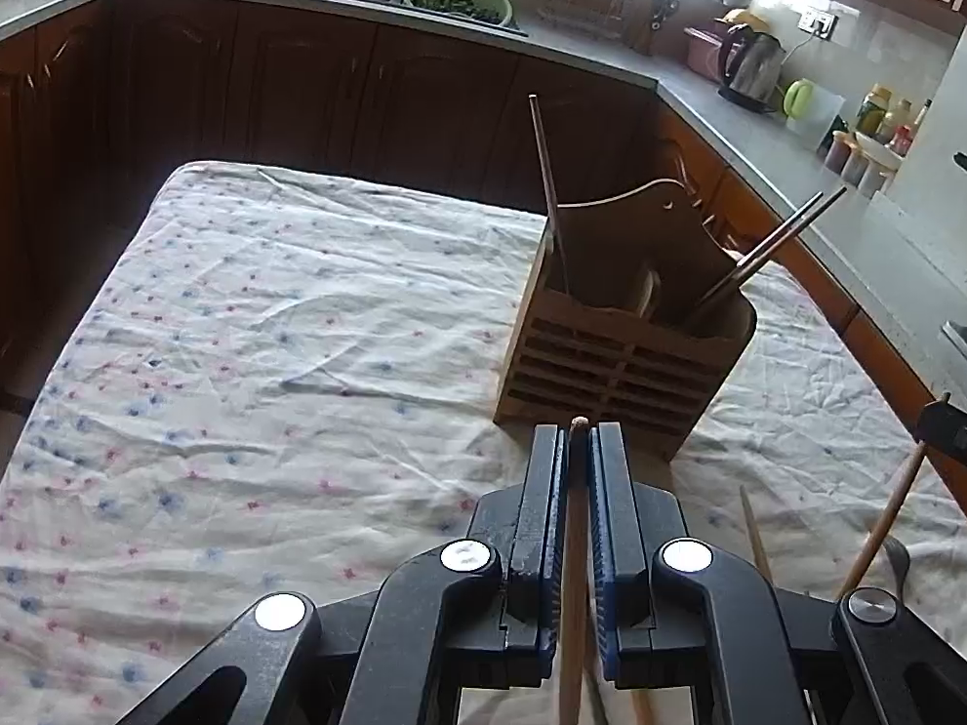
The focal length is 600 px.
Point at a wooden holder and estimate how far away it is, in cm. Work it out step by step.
Pixel: (601, 362)
Edge pixels: (526, 287), (750, 338)
Size in pixels = √((750 - 526)² + (338 - 287)²) = 230 px
True size ≈ 15.0 cm
Distance = focal length × true size / size in pixels = 600 × 15.0 / 230 = 39.1 cm
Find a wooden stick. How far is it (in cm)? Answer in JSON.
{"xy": [645, 710], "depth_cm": 26.5}
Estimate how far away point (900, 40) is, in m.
1.355
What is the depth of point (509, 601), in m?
0.072
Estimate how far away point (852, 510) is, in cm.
44.9
